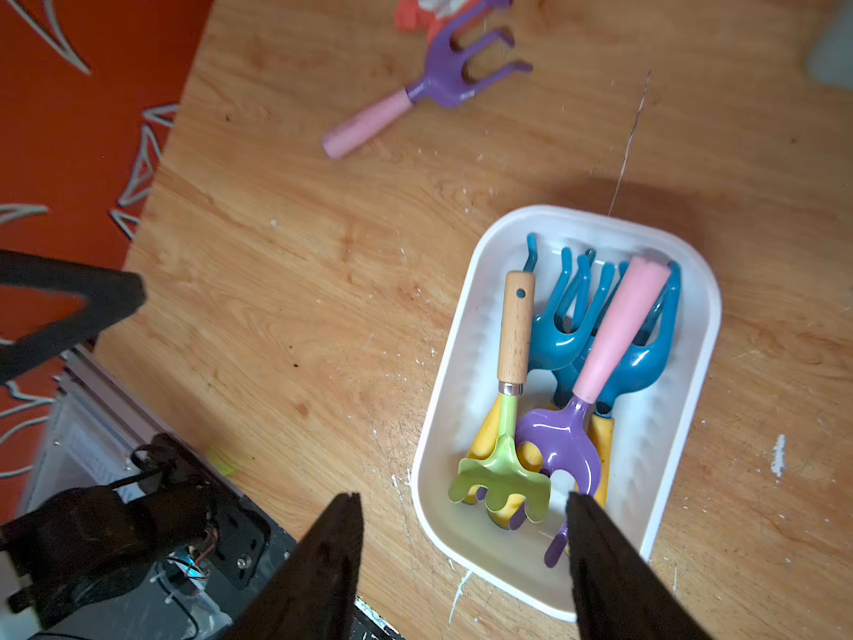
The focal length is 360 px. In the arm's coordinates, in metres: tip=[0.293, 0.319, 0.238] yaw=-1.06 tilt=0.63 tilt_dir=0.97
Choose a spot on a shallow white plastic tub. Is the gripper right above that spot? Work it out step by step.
Shallow white plastic tub: at (654, 414)
Spot straight below the gripper: (549, 408)
Offset right in the picture: about 0.076 m
Offset up in the picture: about -0.004 m
Picture right, in the arm's axes = (cos(yaw), sin(yaw)) = (cos(-1.06), sin(-1.06)) = (0.489, -0.872)
Picture up, in the arm's axes = (-sin(yaw), cos(yaw)) = (0.872, 0.489)
Move = offset right * picture right + offset up * picture up = 0.076 * (0.489, -0.872) + (-0.004) * (0.872, 0.489) = (0.034, -0.068) m
Target = tip + move = (0.293, 0.319) + (0.034, -0.068) = (0.327, 0.251) m
Length of the move = sqrt(0.034^2 + (-0.068)^2) = 0.076 m
Lined up (within 0.02 m)? 0.076 >= 0.02, so no
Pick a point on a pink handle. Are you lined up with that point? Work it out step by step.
Pink handle: at (362, 127)
Spot straight below the gripper: (549, 408)
Offset right in the picture: about -0.182 m
Offset up in the picture: about 0.249 m
Picture right, in the arm's axes = (cos(yaw), sin(yaw)) = (cos(-1.06), sin(-1.06)) = (0.489, -0.872)
Picture up, in the arm's axes = (-sin(yaw), cos(yaw)) = (0.872, 0.489)
Move = offset right * picture right + offset up * picture up = -0.182 * (0.489, -0.872) + 0.249 * (0.872, 0.489) = (0.128, 0.280) m
Target = tip + move = (0.293, 0.319) + (0.128, 0.280) = (0.421, 0.599) m
Length of the move = sqrt(0.128^2 + 0.280^2) = 0.308 m
Lined up (within 0.02 m)? 0.308 >= 0.02, so no
